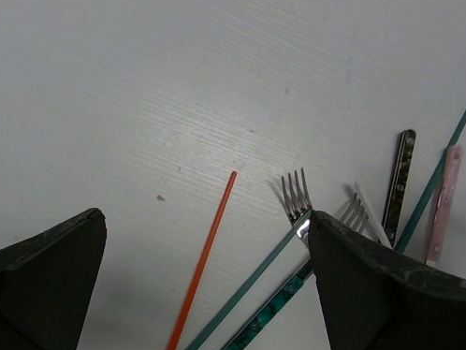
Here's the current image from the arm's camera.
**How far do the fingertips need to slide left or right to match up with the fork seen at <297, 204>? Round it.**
8 cm right

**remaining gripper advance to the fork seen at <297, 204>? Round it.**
11 cm

